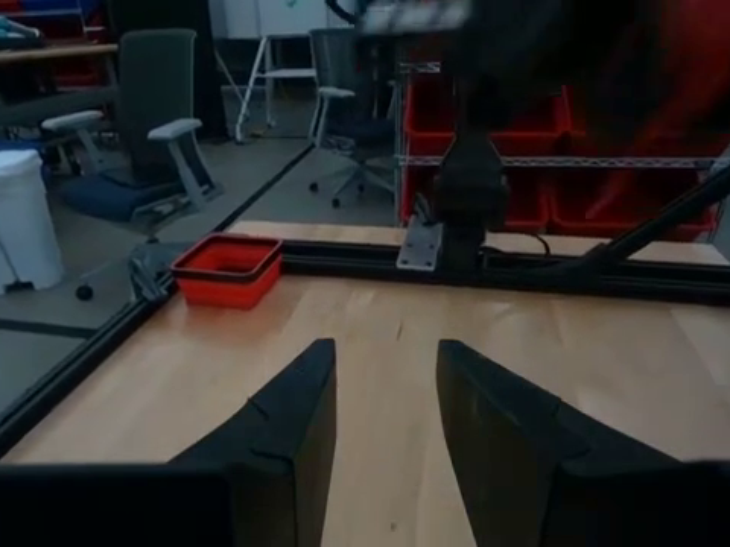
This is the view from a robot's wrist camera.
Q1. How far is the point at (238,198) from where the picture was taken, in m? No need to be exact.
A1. It's roughly 3.25 m from the lens.

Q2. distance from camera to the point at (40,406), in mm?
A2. 436 mm from the camera.

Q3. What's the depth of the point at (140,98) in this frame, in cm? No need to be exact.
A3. That's 199 cm.

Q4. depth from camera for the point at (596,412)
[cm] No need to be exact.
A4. The camera is 43 cm from the point at (596,412).

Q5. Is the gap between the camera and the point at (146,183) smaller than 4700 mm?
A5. Yep

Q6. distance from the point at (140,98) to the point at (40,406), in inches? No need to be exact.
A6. Best guess: 74 in.

